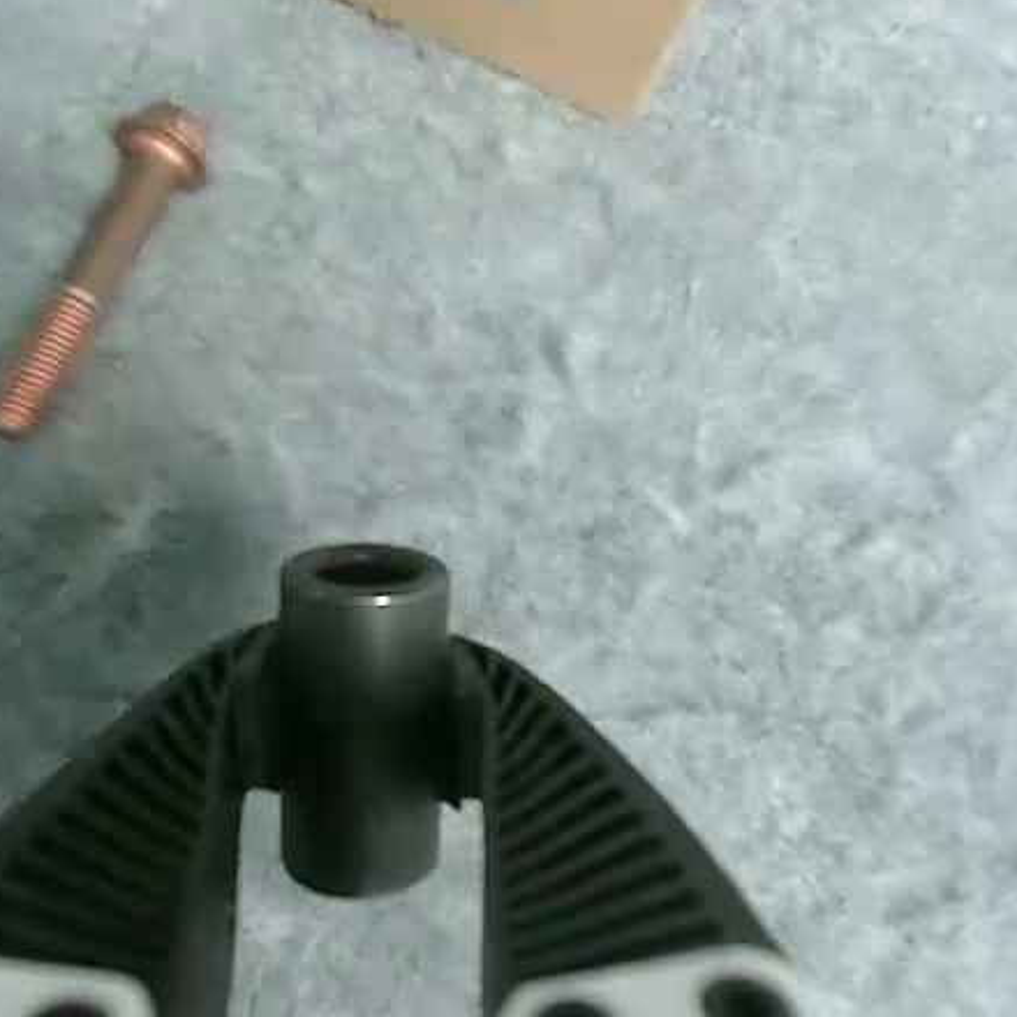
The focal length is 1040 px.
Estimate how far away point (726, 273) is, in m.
0.236
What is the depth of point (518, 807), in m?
0.097
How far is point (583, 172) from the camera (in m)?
0.240
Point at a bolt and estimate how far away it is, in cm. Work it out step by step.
Position in the image: (162, 139)
Opposite edges: (32, 431), (182, 108)
Size in the image = sqrt((182 - 32)^2 + (431 - 108)^2) = 356 px
Physical size ≈ 7.1 cm
Distance = focal length * physical size / size in the image = 1040 * 7.1 / 356 = 20.7 cm
